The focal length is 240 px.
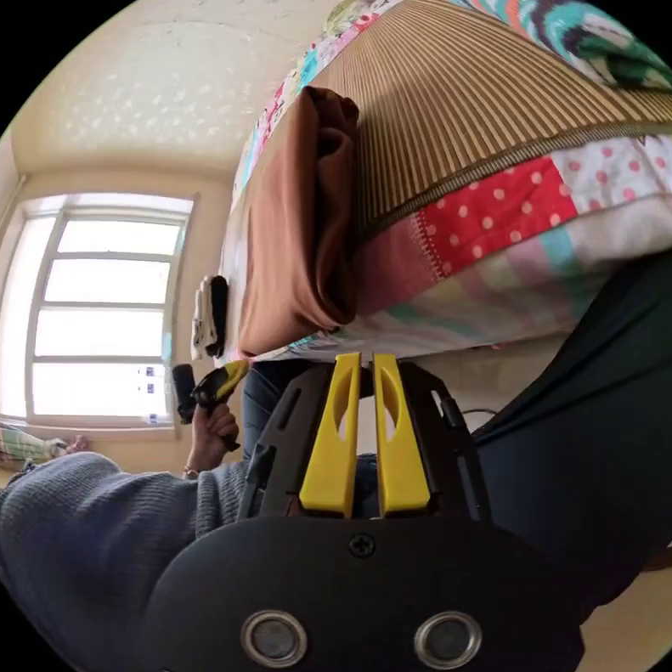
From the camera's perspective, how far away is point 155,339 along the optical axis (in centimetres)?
156.7

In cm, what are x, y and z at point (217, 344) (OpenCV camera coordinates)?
(-51.6, 2.8, 95.8)

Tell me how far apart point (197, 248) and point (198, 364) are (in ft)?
2.887

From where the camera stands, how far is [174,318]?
1.509m

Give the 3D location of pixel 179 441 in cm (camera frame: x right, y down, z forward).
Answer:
(-114.9, 71.7, 139.5)

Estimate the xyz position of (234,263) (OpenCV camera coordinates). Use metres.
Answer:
(-0.420, -0.299, 0.911)

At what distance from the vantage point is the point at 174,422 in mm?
1398

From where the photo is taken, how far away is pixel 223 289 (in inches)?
39.21

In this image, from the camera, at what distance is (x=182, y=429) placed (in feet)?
4.670

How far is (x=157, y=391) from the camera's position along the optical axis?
1.433 metres

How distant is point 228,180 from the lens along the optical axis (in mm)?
1757

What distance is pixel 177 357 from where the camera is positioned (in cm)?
149.5

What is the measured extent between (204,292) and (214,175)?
1492mm

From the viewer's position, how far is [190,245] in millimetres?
1592
